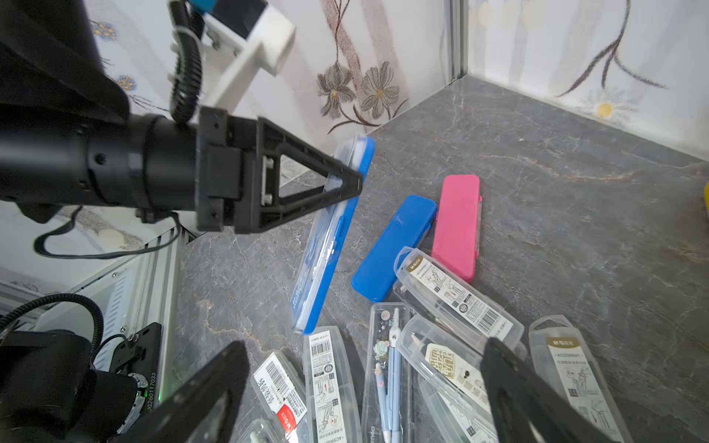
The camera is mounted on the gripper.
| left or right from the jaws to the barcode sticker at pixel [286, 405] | Left |
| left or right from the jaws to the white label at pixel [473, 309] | Right |
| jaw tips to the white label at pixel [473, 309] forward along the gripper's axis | 11.5 centimetres |
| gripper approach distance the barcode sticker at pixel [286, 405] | 8.7 centimetres |
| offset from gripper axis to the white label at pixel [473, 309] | 10.8 centimetres to the right and 9.5 centimetres down |
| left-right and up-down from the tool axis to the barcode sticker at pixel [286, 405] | 7.7 centimetres to the left and 19.3 centimetres down |
